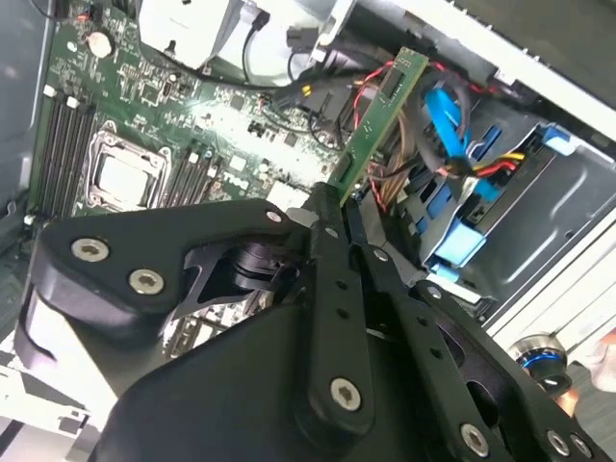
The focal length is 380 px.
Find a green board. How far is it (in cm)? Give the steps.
Pixel: (356, 151)
Edge pixels: (337, 188), (416, 53)
Apparent size = √((416 - 337)² + (188 - 53)²) = 156 px
Physical size ≈ 5.9 cm
Distance from the camera = focal length × physical size / apparent size = 380 × 5.9 / 156 = 14.4 cm
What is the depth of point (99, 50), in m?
0.322
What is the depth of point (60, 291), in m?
0.067
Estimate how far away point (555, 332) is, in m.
0.485
